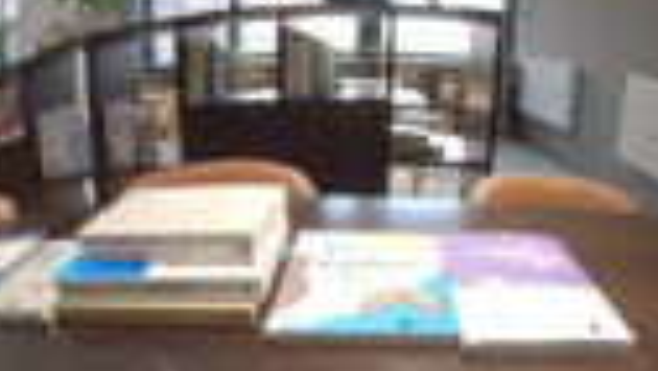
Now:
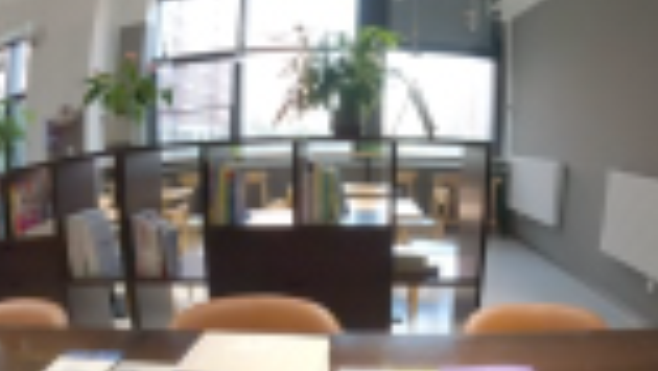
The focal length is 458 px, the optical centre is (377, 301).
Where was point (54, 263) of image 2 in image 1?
[26, 167]
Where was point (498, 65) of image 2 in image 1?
out of view
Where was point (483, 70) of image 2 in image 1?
out of view
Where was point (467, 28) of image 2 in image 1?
out of view
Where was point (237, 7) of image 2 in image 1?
out of view
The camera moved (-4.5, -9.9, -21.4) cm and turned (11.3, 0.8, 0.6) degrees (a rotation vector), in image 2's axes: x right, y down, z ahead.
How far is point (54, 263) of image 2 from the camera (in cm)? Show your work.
Same point in image 1: (26, 167)
Lens distortion: too large to triangulate
Depth by eye ~ 183.4 cm
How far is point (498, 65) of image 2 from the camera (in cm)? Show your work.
Same point in image 1: out of view, so can't triangulate
Depth by eye ~ 567.8 cm
